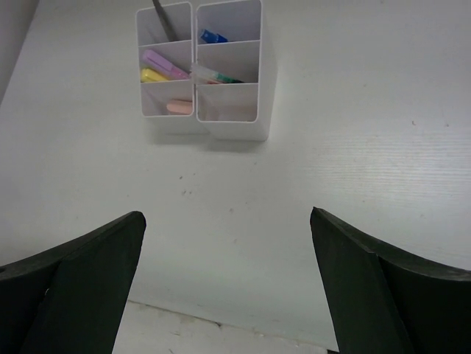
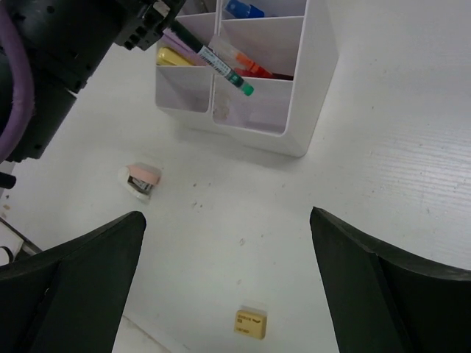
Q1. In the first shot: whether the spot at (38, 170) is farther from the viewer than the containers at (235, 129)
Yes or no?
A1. yes

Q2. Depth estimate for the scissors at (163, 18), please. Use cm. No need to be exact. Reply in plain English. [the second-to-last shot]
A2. From the lens, the scissors at (163, 18) are about 43 centimetres away.

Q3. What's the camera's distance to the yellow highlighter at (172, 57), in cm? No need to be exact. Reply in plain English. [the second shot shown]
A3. Along the camera's viewing axis, the yellow highlighter at (172, 57) is 36 centimetres out.

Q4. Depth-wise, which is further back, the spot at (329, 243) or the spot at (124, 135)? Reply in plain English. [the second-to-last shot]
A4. Of the spot at (329, 243) and the spot at (124, 135), the more remote from the camera is the spot at (124, 135).

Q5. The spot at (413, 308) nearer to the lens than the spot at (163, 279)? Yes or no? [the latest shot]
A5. yes

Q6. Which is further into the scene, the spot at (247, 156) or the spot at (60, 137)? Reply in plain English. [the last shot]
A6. Ranking the spot at (247, 156) and the spot at (60, 137) by depth, the farther comes out as the spot at (60, 137).

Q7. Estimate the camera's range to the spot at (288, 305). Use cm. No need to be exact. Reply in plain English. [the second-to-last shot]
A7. The photo places the spot at (288, 305) at a depth of 39 centimetres.

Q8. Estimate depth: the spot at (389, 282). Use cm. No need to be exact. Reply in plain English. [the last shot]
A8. The photo places the spot at (389, 282) at a depth of 7 centimetres.

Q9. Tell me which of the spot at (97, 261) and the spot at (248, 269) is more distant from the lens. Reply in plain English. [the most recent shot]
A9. Measured from the camera, the farther of the spot at (97, 261) and the spot at (248, 269) is the spot at (248, 269).

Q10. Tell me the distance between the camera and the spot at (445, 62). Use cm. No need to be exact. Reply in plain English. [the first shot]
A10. Looking through the camera, the spot at (445, 62) is about 41 centimetres away.

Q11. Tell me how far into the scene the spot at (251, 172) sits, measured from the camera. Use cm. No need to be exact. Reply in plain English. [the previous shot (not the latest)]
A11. Seen from the camera, the spot at (251, 172) lies at a depth of 46 centimetres.

